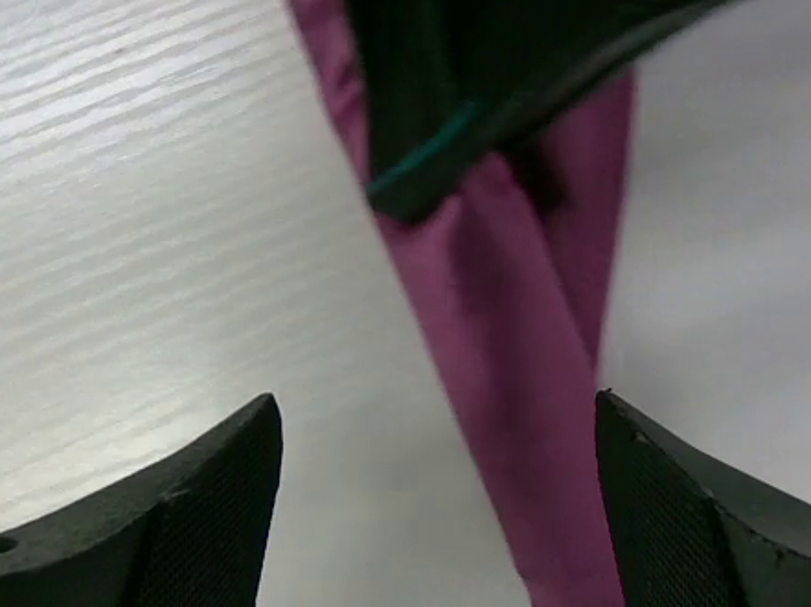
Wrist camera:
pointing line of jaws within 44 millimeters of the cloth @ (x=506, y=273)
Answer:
Yes
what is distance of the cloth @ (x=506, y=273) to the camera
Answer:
188 millimeters
